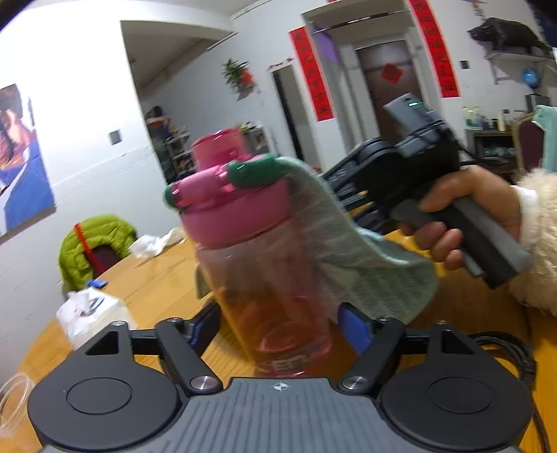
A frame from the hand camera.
range delta pixel column 119, row 81 minus pixel column 159, row 267 (metres):
1.0
closer: pixel column 99, row 241 or pixel column 449, row 259:
pixel column 449, row 259
pixel column 151, row 105 depth estimate (metres):
4.1
